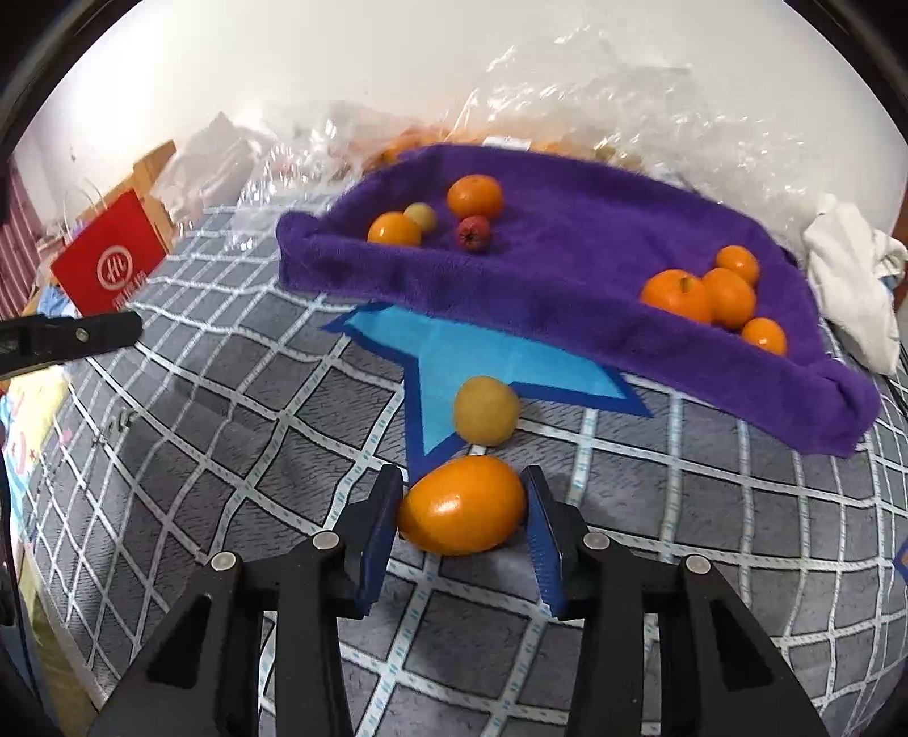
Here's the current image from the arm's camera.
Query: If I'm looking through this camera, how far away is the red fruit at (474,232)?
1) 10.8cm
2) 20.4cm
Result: 2
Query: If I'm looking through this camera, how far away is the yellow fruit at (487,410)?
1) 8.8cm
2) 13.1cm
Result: 2
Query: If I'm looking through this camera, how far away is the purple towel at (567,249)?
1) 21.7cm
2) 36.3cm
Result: 1
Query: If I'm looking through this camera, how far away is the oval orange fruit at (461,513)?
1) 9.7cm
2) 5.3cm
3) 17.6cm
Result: 1
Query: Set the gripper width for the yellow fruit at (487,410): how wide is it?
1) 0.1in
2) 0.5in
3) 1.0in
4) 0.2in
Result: 3
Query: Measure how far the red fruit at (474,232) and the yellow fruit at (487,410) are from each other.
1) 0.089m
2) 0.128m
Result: 2
